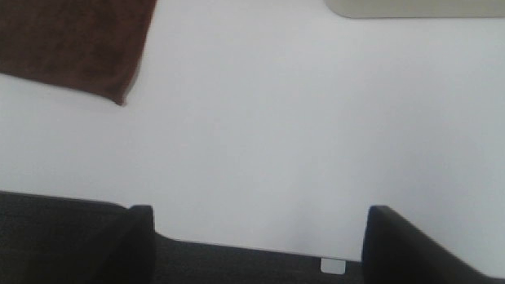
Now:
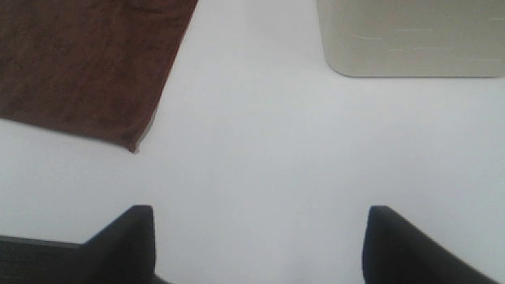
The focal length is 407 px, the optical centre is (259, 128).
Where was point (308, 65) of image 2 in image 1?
[303, 3]
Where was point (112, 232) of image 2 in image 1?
on the gripper
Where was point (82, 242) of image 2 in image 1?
[78, 201]
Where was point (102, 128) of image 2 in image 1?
[86, 79]
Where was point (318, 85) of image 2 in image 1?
[313, 26]
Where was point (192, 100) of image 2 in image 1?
[179, 46]
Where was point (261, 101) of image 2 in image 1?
[252, 46]
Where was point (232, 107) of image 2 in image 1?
[222, 53]
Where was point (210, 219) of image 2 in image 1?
[202, 175]
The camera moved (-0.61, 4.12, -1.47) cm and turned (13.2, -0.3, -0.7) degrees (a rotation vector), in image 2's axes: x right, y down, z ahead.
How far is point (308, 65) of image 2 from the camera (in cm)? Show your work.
Same point in image 1: (303, 3)
Lens distortion: small
With the camera's turn undone = (303, 3) rotated by (-13.2, 0.3, 0.7) degrees = (304, 101)
Disparity in y = 101 - 65 = 36 px
Pixels from centre = 101 - 128 = -27 px
Depth = (focal length × move down - pixels from centre × move ahead) / disparity = (407 × 4.12 - (-27) × (-1.47)) / 36 = (1676.84 - 39.69) / 36 = 1637.15 / 36 = 45.5 cm
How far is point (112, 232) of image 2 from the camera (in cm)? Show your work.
Same point in image 1: it moves with the camera, so can't triangulate
Estimated depth ≈ 9.7 cm
